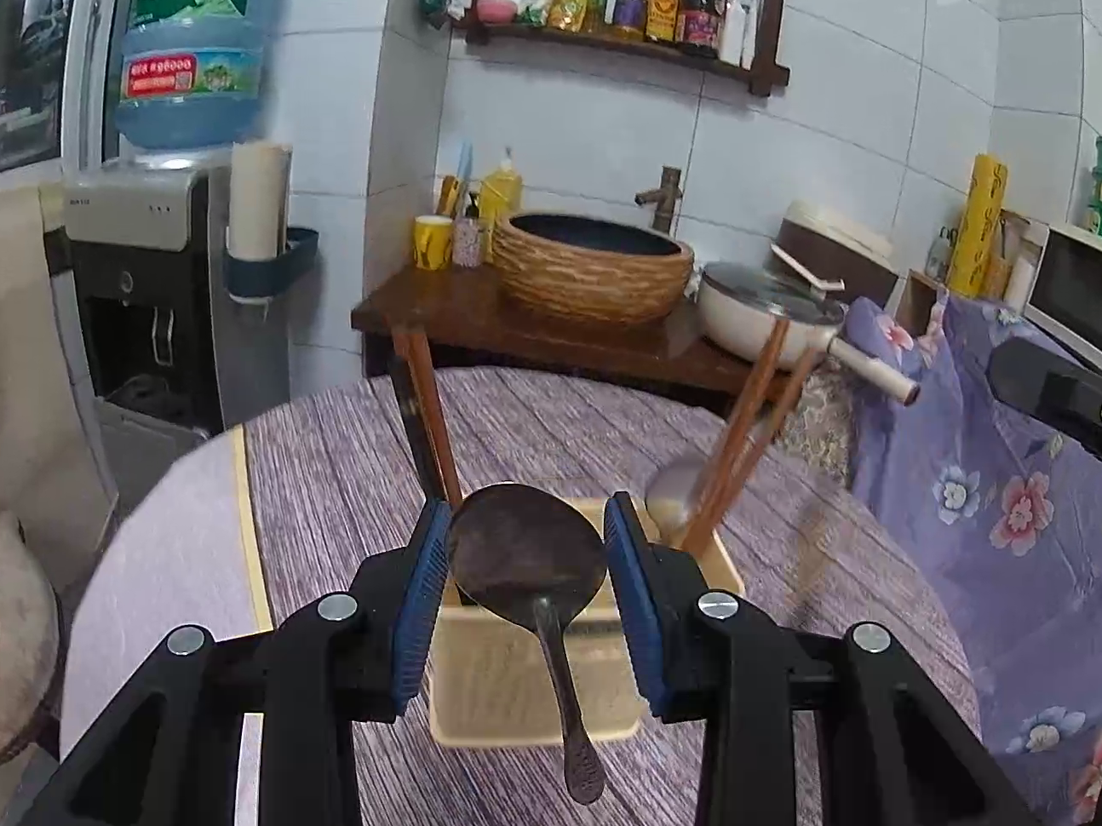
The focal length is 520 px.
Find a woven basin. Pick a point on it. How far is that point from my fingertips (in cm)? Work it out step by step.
Where the fingertips would meet: at (526, 510), depth ~ 13.1 cm
Woven basin: at (570, 265), depth ~ 81.6 cm
Ahead = object depth - fingertip depth = 81.6 - 13.1 = 68.5 cm
Right of the fingertips ~ 6.8 cm
Down from the fingertips ~ -20.8 cm
Straight-line distance = sqrt(ahead**2 + right**2 + down**2) = sqrt(68.5**2 + 6.8**2 + (-20.8)**2) = 71.9 cm
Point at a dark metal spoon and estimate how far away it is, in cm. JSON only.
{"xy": [527, 557], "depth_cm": 11.2}
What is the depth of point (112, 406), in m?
0.726
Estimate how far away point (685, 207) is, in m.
1.151
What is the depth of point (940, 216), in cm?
104.8
